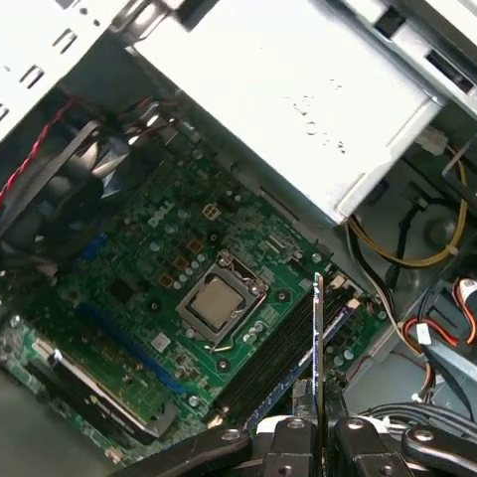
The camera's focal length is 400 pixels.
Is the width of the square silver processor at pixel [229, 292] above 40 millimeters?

Yes.

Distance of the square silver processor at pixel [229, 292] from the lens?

~322 millimeters.

